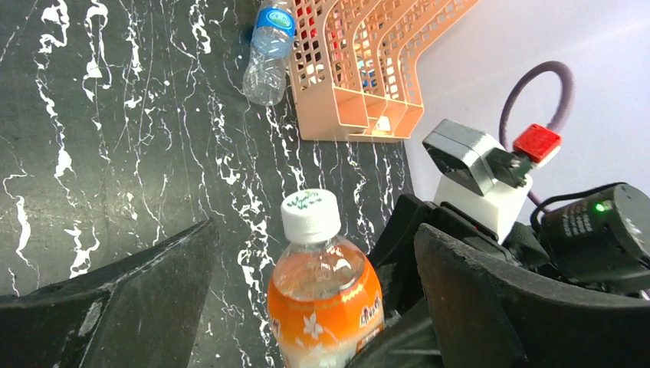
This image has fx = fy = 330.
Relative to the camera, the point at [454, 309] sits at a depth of 10.3 cm.
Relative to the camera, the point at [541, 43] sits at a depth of 65.7 cm.
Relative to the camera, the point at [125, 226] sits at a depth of 35.6 cm.
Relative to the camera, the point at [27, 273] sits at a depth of 29.2 cm.
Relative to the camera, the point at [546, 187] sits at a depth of 68.1 cm.
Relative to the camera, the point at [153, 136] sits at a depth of 39.5 cm.
